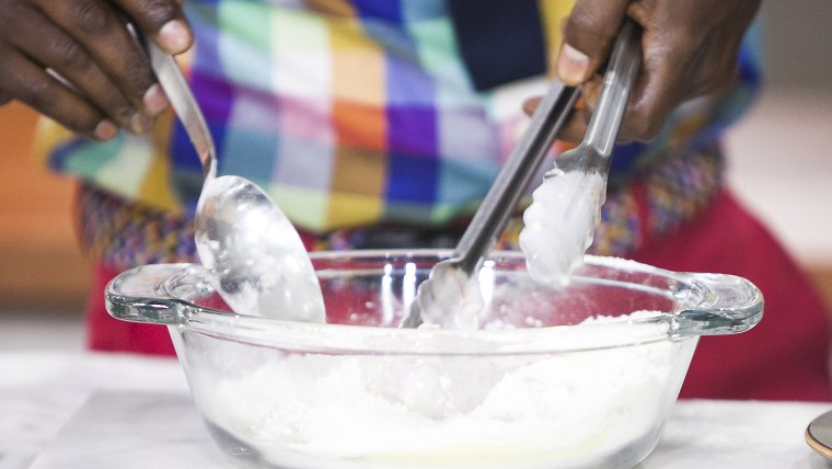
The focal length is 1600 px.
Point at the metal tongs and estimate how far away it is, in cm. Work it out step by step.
Pixel: (531, 164)
Endpoints: (404, 327), (638, 46)
Span in pixels = sqrt((638 - 404)^2 + (327 - 46)^2) = 366 px
Actual span ≈ 16.0 cm
Distance from the camera = focal length * actual span / span in pixels = 1600 * 16.0 / 366 = 69.9 cm
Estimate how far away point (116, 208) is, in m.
0.975
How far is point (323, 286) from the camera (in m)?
0.737
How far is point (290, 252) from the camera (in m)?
0.711
